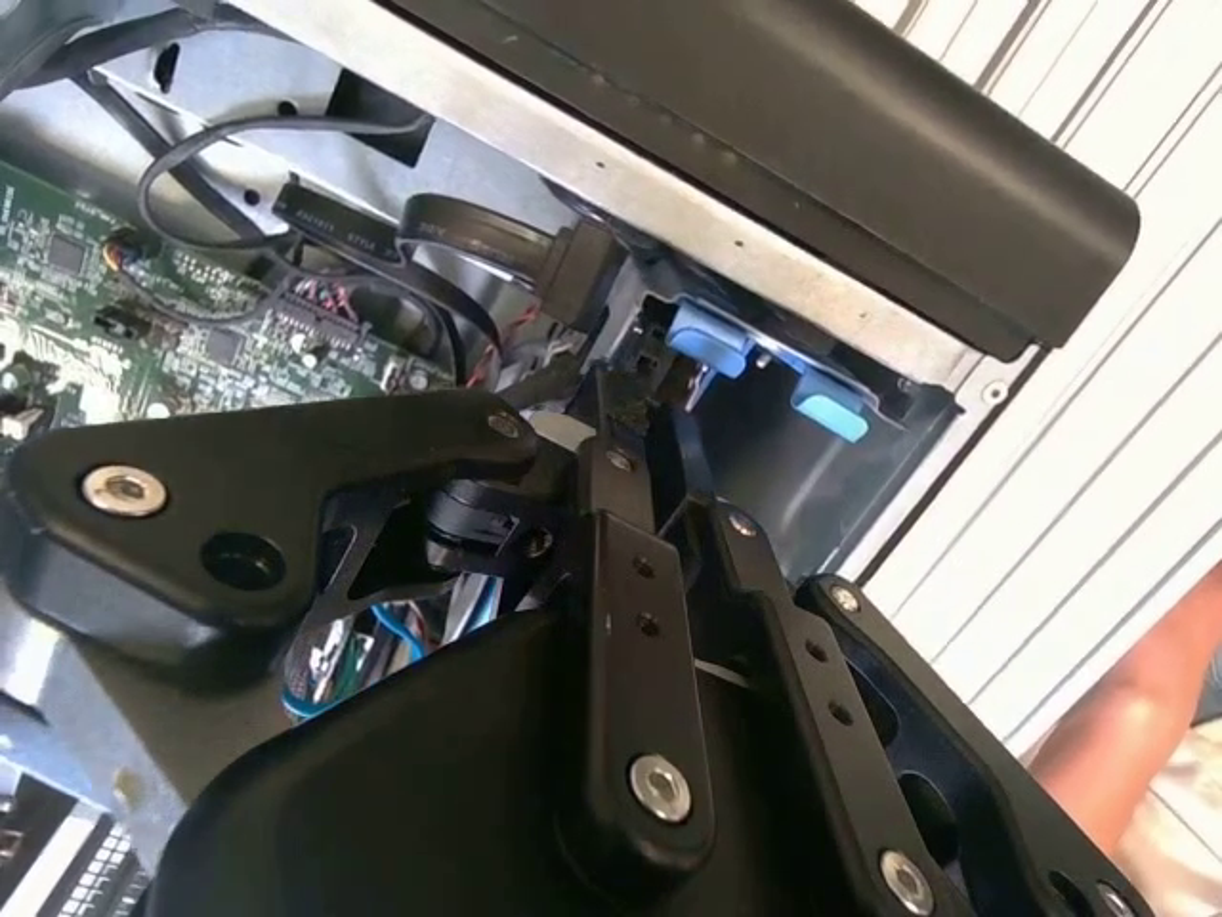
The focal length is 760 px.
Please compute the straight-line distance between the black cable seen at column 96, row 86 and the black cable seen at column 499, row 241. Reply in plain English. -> Somewhere around 21.9 cm.
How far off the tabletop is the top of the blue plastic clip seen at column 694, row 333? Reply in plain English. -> Its top is 15.8 cm up.
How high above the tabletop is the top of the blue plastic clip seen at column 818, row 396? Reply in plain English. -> Its top is 16.1 cm up.
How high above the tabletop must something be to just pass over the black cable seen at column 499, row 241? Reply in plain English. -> It reaches 19.0 cm.
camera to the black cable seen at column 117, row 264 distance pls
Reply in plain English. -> Estimated at 25.6 cm.
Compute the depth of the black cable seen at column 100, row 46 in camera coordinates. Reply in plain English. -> Maybe 16.0 cm.
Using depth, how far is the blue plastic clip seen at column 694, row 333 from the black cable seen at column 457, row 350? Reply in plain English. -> Somewhere around 16.0 cm.
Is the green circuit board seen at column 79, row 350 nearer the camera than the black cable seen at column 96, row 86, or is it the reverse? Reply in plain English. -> The nearer one is the black cable.
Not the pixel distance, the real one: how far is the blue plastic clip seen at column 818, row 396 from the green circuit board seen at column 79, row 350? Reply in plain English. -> They're about 27.8 cm apart.
